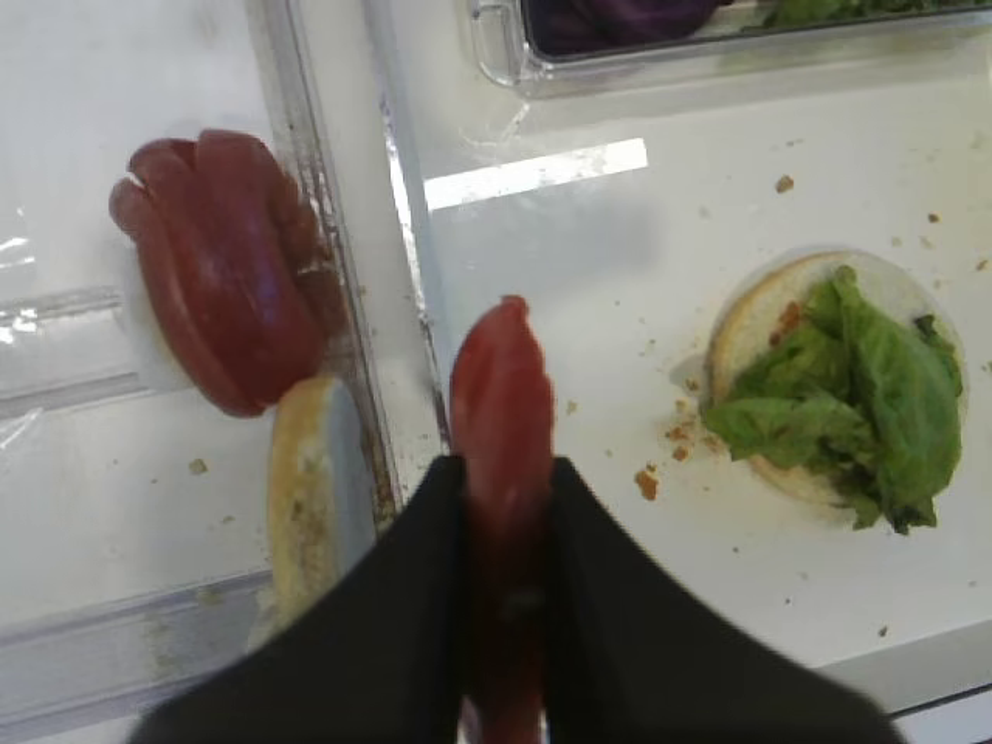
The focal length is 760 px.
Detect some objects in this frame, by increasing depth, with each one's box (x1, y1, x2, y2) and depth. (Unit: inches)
round bread bun: [268, 377, 375, 626]; 6.9 in
clear plastic container: [465, 0, 992, 98]; 8.6 in
green lettuce leaf: [704, 267, 963, 533]; 9.5 in
clear plastic container: [0, 0, 395, 742]; 9.8 in
round bread bun: [708, 251, 961, 507]; 10.2 in

